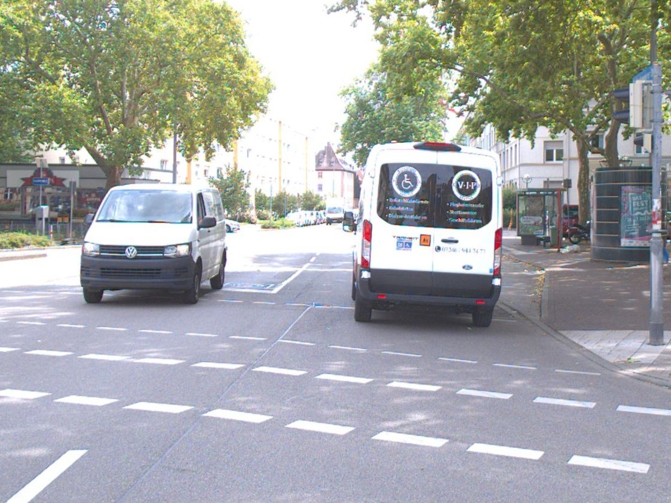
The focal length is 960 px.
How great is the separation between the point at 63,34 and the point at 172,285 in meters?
46.3

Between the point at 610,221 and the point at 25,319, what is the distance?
19.5 meters

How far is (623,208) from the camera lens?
28241 mm

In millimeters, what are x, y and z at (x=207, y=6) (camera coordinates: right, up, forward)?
(-6869, 12526, 51705)

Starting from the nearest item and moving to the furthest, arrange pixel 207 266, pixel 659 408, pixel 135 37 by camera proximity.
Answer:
pixel 659 408 < pixel 207 266 < pixel 135 37

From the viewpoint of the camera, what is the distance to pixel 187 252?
1630 centimetres

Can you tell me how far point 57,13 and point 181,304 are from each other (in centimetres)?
4569

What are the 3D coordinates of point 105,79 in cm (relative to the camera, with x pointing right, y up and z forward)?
(-1493, 1069, 6315)

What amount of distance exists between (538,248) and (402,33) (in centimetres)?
1038

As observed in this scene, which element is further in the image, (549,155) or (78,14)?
(549,155)

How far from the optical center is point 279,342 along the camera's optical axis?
11.4m

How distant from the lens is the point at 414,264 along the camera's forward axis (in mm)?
12589

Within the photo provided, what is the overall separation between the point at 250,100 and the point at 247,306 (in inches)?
1665

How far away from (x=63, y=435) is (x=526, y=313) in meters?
10.7

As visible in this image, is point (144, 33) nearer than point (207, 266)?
No

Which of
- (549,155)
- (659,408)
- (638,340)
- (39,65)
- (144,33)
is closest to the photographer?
(659,408)

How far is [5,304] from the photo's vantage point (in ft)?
53.1

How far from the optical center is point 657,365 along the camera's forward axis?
33.9ft

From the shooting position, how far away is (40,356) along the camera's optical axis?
10256 mm

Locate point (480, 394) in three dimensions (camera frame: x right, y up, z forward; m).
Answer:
(1.28, -1.21, 8.54)

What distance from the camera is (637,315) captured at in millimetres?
14940

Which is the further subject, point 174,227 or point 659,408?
point 174,227

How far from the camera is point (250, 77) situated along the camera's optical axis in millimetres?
52671
